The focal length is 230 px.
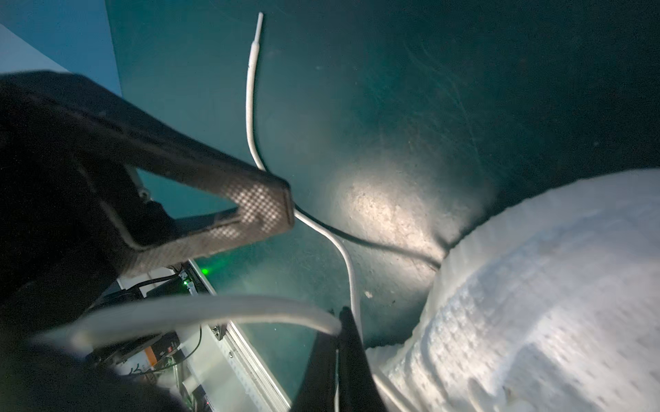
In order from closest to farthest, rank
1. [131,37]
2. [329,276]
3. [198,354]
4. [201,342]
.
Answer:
1. [329,276]
2. [131,37]
3. [201,342]
4. [198,354]

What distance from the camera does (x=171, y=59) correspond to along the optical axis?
0.252 metres

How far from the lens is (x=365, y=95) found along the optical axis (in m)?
0.128

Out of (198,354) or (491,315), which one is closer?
(491,315)

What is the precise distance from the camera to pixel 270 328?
0.953ft

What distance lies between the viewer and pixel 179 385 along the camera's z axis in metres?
0.779

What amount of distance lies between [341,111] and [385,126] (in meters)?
0.030

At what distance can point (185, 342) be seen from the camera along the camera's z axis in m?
0.651

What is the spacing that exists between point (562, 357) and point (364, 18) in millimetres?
152

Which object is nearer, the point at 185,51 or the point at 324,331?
the point at 324,331

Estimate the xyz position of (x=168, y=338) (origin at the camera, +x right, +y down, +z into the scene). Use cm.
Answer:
(-47.2, 39.9, 66.6)

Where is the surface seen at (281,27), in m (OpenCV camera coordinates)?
(-0.033, -0.099, 0.150)

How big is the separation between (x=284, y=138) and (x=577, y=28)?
15.5 cm

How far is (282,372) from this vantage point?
30.8 cm

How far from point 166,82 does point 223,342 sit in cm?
40.5

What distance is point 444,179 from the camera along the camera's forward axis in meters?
0.115

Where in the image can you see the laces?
[248,106]

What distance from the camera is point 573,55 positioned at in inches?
3.09
